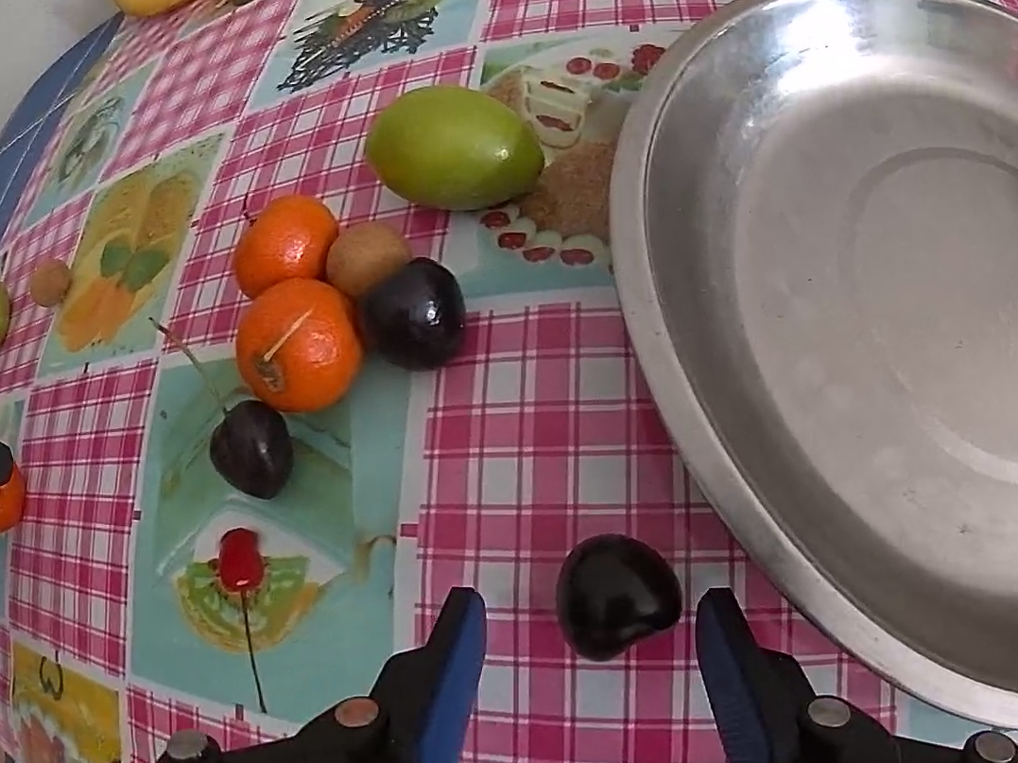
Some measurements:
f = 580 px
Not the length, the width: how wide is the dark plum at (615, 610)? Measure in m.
0.03 metres
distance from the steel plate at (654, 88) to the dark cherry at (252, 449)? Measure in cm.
15 centimetres
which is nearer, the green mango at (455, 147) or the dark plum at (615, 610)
the dark plum
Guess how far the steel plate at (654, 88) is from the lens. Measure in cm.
13 centimetres
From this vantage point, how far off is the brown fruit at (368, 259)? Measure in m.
0.15 metres
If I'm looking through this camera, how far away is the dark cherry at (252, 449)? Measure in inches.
6 inches
